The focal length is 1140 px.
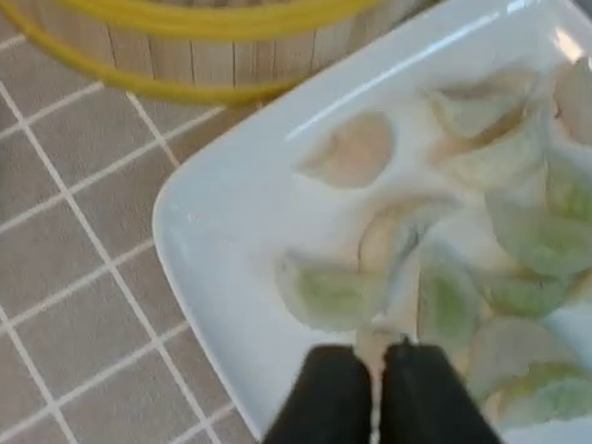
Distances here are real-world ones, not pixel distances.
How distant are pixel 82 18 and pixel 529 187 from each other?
0.688 ft

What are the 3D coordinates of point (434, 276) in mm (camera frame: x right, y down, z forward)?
(59, 23, 483)

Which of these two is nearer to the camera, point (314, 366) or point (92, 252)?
point (314, 366)

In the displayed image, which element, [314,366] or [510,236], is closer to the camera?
[314,366]

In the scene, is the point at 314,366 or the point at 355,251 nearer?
the point at 314,366

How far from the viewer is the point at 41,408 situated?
1.550 feet

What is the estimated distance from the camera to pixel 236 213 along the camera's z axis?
1.623ft

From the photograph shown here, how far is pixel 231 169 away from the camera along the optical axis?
1.626 ft

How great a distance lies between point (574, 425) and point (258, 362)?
13.5cm

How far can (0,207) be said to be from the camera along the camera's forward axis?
0.501 metres

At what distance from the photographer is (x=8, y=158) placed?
1.672 ft

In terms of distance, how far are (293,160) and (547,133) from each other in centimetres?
11.8

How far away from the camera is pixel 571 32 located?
0.536 meters

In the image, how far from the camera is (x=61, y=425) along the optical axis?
18.52 inches

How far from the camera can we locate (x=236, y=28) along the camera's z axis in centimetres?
46.5

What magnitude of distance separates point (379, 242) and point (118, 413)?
127 mm

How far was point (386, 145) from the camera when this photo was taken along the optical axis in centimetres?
51.0

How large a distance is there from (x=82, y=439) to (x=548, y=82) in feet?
0.848

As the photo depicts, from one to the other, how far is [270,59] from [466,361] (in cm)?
15.3

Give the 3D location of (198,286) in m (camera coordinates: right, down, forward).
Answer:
(-0.040, 0.027, 0.475)

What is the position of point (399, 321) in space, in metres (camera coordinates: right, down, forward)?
(0.043, 0.041, 0.479)
